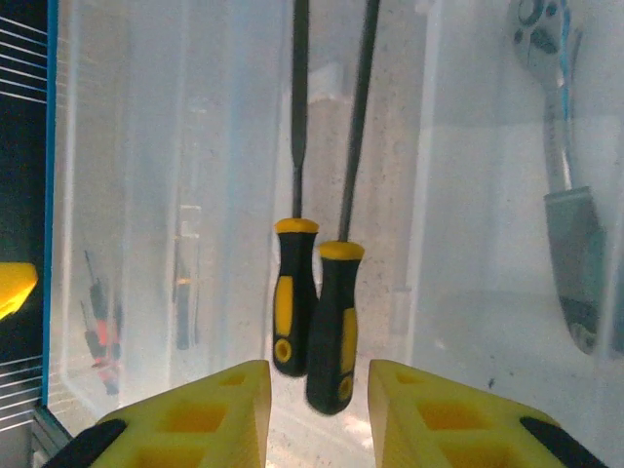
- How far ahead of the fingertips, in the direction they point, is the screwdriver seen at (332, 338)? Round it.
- 0.03 meters
